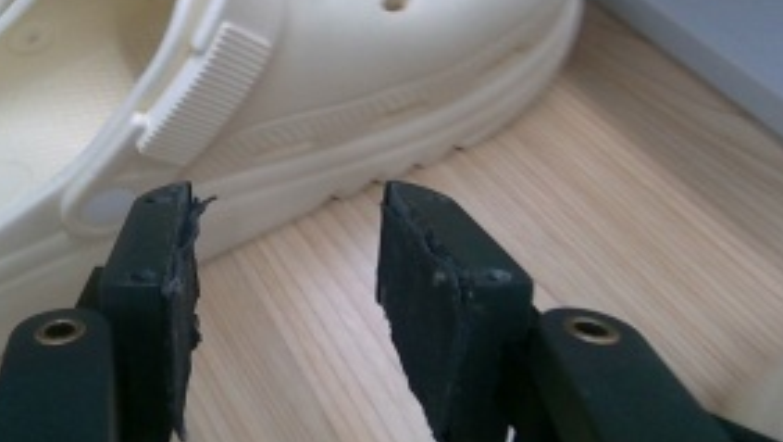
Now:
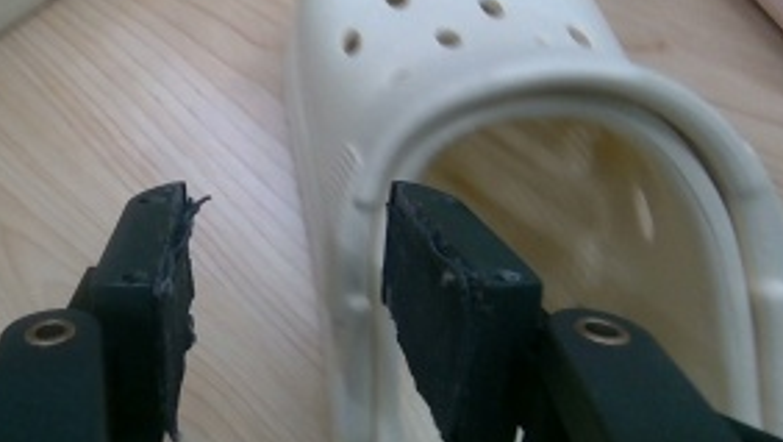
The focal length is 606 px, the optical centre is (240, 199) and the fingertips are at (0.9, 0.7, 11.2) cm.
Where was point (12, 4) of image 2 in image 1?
[272, 214]
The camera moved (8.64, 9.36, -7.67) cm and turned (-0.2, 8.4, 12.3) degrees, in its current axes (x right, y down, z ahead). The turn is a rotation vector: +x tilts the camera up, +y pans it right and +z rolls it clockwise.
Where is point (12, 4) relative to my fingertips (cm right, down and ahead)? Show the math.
Same point in image 1: (272, 214)
Lens distortion: small
Without the rotation = (272, 214) rotated by (0.2, -8.4, -12.3) degrees = (186, 214)
Shift in y = 214 - 4 = 210 px
Pixels from centre = 214 - 199 = 15 px
Depth = (focal length * move down - pixels from centre * move ahead) / shift = (606 * 9.36 - 15 * (-7.67)) / 210 = (5672.16 - (-115.05)) / 210 = 5787.21 / 210 = 27.6 cm
Right of the camera = (x - centre x) * depth / focal length = (12 - 240) * 27.6 / 606 = -10.4 cm
Down from the camera = (y - centre y) * depth / focal length = (4 - 199) * 27.6 / 606 = -8.9 cm
From the fingertips = (right, down, depth) - fingertips = (-10.4, -8.9, 27.6) - (0.9, 0.7, 11.2) = (-11.3, -9.6, 16.4) cm
Would the fingertips close on that exact spot? no
